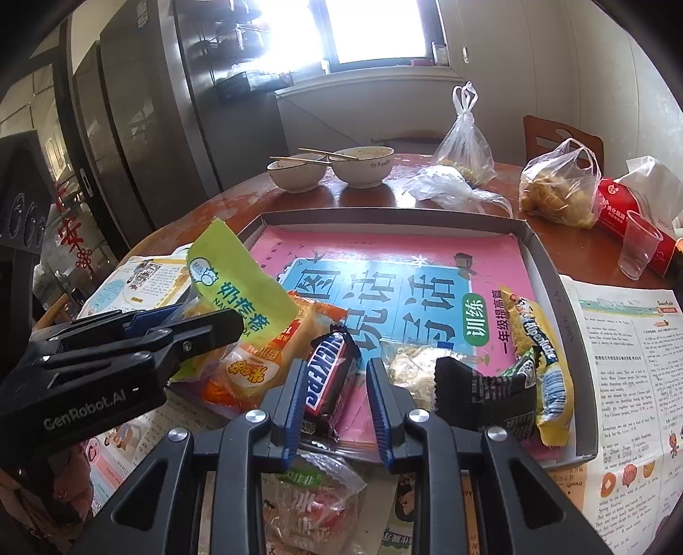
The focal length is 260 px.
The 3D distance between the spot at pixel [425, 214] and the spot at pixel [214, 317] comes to 9 inches.
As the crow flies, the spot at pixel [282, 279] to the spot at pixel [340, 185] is 11 inches.
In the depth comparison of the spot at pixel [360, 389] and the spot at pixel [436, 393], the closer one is the spot at pixel [436, 393].
